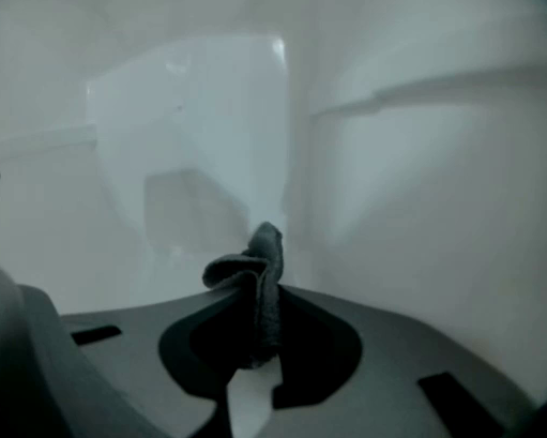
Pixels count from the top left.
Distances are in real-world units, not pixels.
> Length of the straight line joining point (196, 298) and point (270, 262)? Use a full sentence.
The segment joining point (196, 298) and point (270, 262) has a length of 5.4cm.
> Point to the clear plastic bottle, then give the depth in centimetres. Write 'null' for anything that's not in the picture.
null
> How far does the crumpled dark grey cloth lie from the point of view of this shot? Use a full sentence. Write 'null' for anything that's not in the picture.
The crumpled dark grey cloth sits 11.4cm from the camera.
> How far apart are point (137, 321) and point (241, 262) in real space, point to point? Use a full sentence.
As the crow flies, point (137, 321) to point (241, 262) is 7.4cm.
